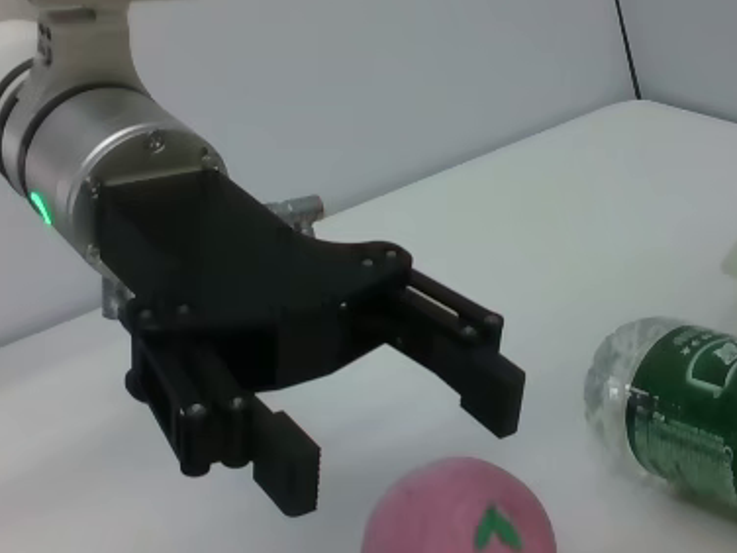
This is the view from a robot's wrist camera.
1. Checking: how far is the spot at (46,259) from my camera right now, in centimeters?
84.3
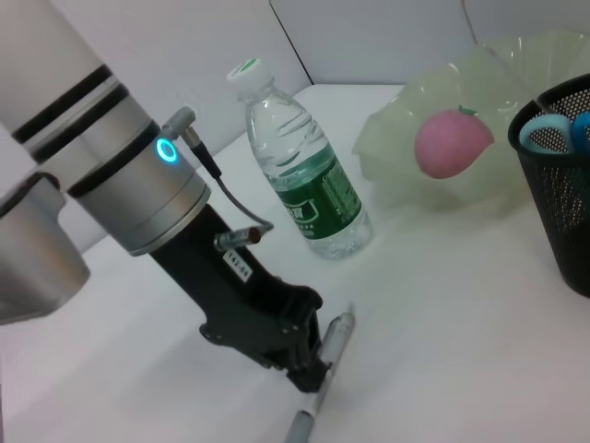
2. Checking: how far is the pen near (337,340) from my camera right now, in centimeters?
40.7
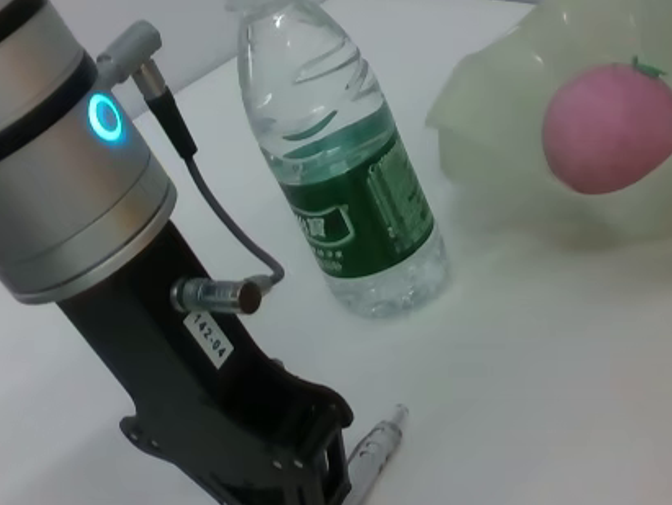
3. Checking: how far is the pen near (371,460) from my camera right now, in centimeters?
39.6
